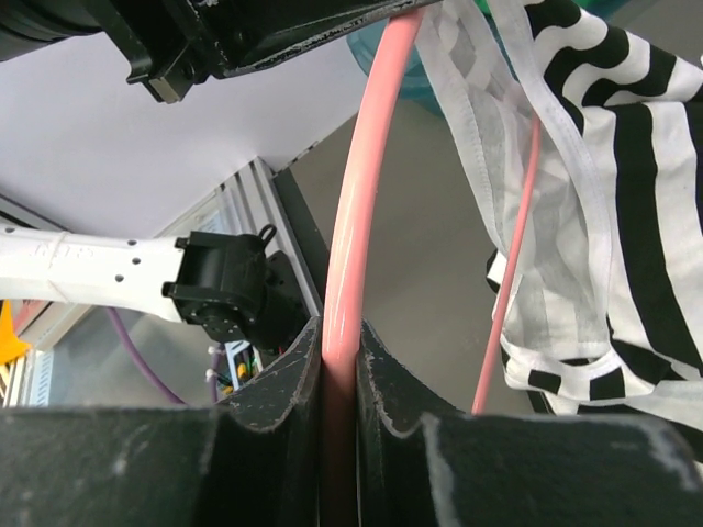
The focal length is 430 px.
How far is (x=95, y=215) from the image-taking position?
2.148 feet

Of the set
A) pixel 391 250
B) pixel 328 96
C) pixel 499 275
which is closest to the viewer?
pixel 499 275

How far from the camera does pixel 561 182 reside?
0.787 ft

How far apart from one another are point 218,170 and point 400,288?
39.1 centimetres

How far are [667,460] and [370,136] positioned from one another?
99 millimetres

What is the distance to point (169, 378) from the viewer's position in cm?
54.4

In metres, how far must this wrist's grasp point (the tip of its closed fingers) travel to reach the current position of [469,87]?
0.111

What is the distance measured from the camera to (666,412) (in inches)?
11.02

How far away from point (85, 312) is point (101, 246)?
16.19 inches

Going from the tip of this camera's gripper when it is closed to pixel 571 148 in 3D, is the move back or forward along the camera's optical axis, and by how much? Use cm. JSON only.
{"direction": "forward", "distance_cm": 6.0}

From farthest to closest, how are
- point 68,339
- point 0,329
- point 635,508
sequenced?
point 0,329
point 68,339
point 635,508

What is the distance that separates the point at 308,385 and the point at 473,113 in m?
0.140

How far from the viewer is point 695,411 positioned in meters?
0.273

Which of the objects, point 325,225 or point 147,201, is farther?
point 147,201

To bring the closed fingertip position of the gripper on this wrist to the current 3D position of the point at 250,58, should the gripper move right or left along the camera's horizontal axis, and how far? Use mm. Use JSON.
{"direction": "left", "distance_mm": 30}

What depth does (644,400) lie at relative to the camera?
0.288m

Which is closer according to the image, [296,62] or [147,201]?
[296,62]

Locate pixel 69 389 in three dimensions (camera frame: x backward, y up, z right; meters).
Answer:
(-0.648, -0.186, -0.429)

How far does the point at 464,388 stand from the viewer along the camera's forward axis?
0.357m

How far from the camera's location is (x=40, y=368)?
714 mm

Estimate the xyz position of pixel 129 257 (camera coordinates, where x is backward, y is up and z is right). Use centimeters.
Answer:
(-36.1, 0.8, -18.8)

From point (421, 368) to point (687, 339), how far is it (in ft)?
0.654

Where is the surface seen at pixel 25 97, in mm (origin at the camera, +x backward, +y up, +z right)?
(-512, 205, -392)

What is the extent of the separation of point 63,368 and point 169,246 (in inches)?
18.66

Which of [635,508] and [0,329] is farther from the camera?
[0,329]

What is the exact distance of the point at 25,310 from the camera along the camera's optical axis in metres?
0.661

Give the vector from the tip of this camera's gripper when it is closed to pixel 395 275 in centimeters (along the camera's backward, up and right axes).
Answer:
(-29.3, 1.2, 4.9)
